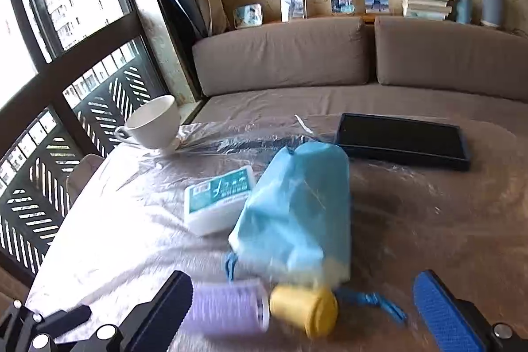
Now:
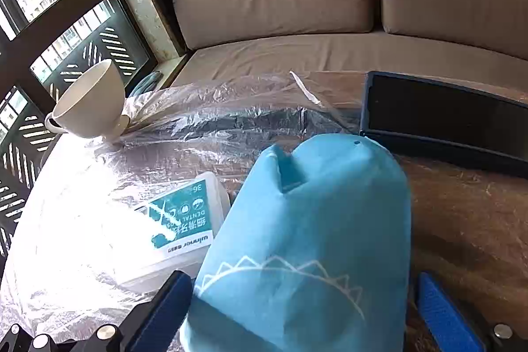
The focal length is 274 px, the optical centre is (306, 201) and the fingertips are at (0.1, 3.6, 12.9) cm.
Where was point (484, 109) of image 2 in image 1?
[418, 129]
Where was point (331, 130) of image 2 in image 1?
[316, 142]
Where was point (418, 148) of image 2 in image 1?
[370, 154]
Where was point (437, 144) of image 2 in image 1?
[381, 150]
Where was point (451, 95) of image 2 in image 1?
[395, 123]
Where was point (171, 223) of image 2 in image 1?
[225, 189]
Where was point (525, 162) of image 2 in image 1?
[445, 158]
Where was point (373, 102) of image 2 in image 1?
[343, 130]
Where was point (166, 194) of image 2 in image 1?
[221, 176]
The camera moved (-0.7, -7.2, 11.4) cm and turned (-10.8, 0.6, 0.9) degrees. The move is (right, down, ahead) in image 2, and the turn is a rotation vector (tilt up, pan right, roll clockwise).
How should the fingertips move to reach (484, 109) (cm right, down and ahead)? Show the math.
Match in image 1: (418, 129)
Lens distortion: too large to triangulate
Depth by eye ~ 16.2 cm
Right of the camera ~ 13.1 cm
Down from the camera ~ -6.8 cm
From the fingertips = (right, down, depth) - fingertips = (13.1, -6.8, 16.2) - (0.1, 3.6, 12.9) = (13.0, -10.4, 3.3) cm
If I closed now, would that point be between the fingertips? no
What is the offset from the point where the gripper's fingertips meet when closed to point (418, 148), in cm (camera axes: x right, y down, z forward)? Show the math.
Match in image 1: (370, 154)
Lens distortion: small
Without the rotation = (370, 154) rotated by (10.8, -0.6, -0.9) degrees = (369, 98)
Shift in y = 98 - 148 = -50 px
Pixels from centre = 98 - 201 = -103 px
Depth = (focal length * move down - pixels from centre * move ahead) / shift = (274 * (-7.2) - (-103) * 11.4) / (-50) = (-1972.8 - (-1174.2)) / (-50) = -798.6 / (-50) = 16.0 cm
Right of the camera ~ 7.1 cm
Down from the camera ~ -3.3 cm
From the fingertips = (right, down, depth) - fingertips = (7.1, -3.3, 16.0) - (0.1, 3.6, 12.9) = (7.0, -6.9, 3.1) cm
If I closed now, would that point be between the fingertips? no
